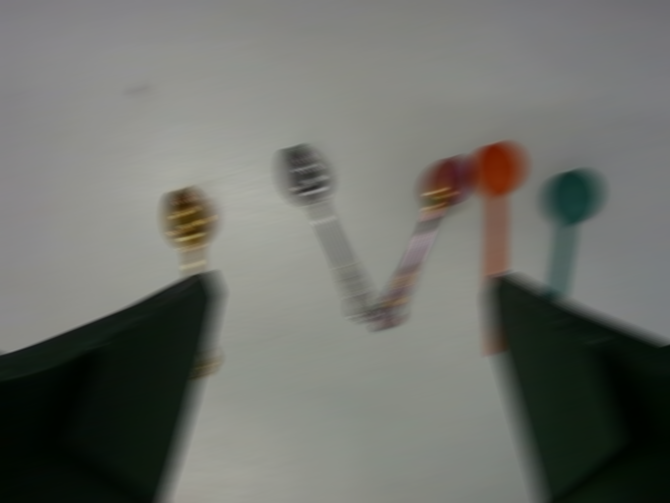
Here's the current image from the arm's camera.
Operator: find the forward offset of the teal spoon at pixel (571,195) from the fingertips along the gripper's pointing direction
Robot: ~7.2 inches.
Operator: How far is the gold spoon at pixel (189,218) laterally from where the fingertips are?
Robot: 5.5 inches to the left.
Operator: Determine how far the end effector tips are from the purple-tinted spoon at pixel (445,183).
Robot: ~10.2 inches.
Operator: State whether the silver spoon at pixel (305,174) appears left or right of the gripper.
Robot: Left.
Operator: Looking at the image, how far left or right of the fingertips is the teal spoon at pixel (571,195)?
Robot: 7.2 inches to the right.
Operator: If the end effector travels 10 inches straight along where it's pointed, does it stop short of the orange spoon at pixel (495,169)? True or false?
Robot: False.
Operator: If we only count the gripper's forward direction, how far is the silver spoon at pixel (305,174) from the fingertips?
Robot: ~8.2 inches.
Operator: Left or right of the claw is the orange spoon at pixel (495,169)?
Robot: Right.
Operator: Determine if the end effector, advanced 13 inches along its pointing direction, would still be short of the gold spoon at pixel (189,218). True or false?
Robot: False.
